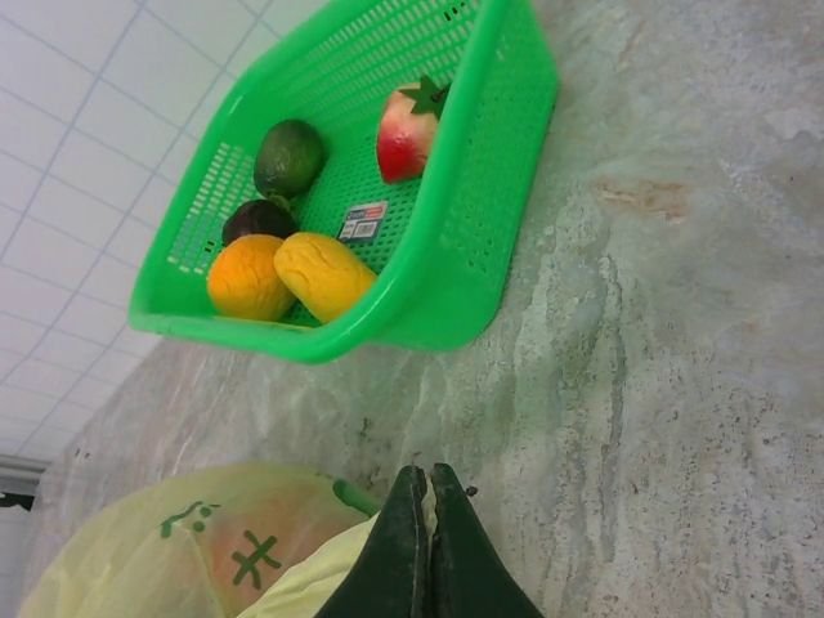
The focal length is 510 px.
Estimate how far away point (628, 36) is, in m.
0.29
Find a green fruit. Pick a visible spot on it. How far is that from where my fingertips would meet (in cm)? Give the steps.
Where the fingertips would meet: pixel (427, 493), depth ~ 9.5 cm
Green fruit: pixel (290, 155), depth ~ 46.0 cm
Forward = object depth - fingertip depth = 46.0 - 9.5 = 36.5 cm
Right of the fingertips ~ -11.8 cm
Down from the fingertips ~ -17.6 cm
Straight-line distance = sqrt(forward**2 + right**2 + down**2) = sqrt(36.5**2 + (-11.8)**2 + (-17.6)**2) = 42.2 cm
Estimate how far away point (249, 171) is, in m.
0.50
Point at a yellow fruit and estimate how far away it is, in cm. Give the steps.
Location: (316, 264)
Opposite edges: (296, 295), (345, 246)
Apparent size = sqrt((345 - 296)**2 + (295 - 246)**2) = 69 px
Physical size ~ 4.6 cm
Depth = focal length * physical size / apparent size = 510 * 4.6 / 69 = 34.0 cm
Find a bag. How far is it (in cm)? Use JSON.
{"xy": [196, 546], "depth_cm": 17.4}
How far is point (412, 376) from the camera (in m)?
0.30
